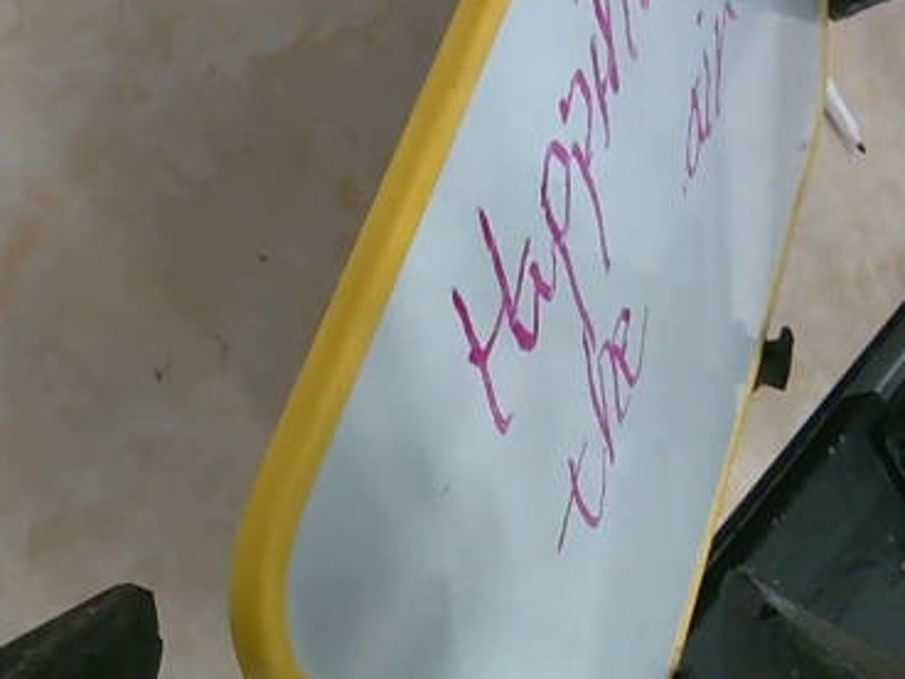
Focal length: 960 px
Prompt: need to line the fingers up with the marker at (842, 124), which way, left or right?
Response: right

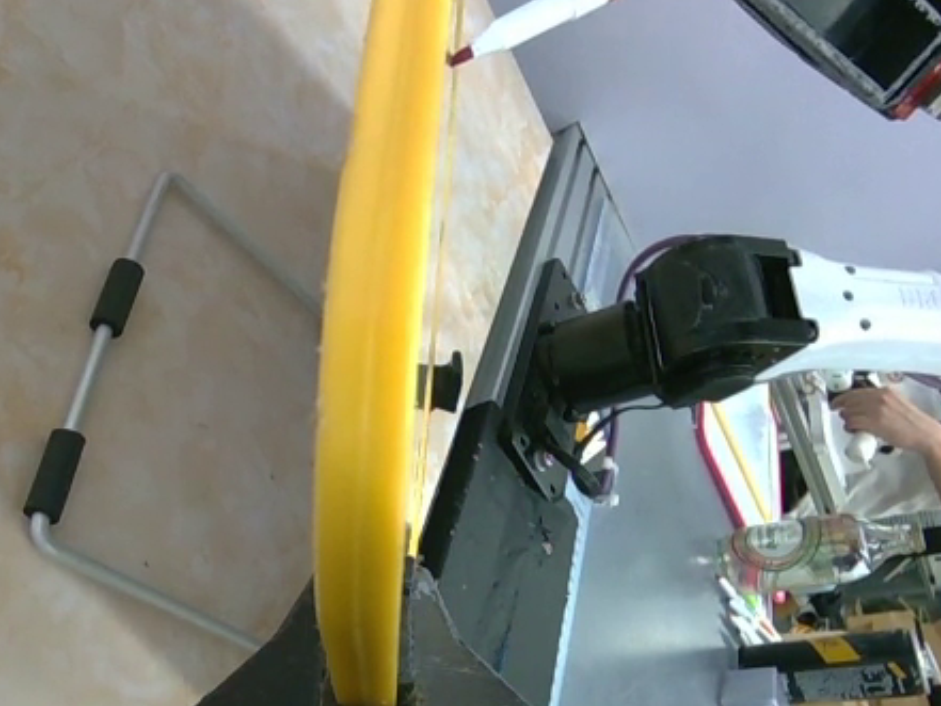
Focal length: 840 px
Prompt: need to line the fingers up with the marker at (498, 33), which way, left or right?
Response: right

